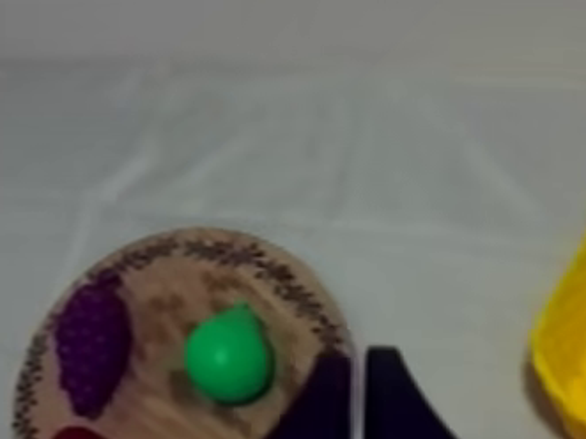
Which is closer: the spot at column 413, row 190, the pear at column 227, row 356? the pear at column 227, row 356
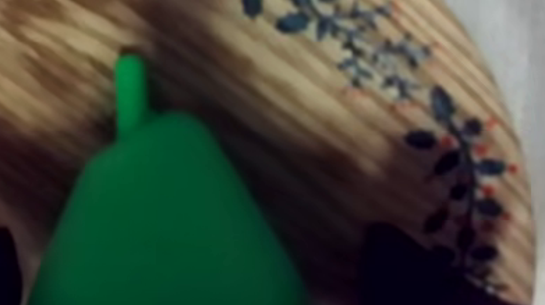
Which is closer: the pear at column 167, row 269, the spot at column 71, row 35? the pear at column 167, row 269
